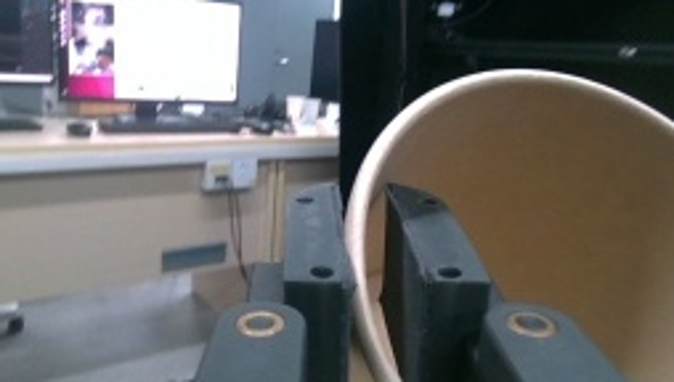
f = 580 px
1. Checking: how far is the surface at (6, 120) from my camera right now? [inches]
Approximately 64.5in.
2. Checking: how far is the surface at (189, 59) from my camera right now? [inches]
Approximately 76.3in.
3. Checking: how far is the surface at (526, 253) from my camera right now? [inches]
Approximately 7.2in.
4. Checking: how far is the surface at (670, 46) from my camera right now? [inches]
Approximately 47.1in.
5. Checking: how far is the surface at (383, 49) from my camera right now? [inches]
Approximately 62.8in.
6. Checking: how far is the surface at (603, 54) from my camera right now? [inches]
Approximately 51.1in.
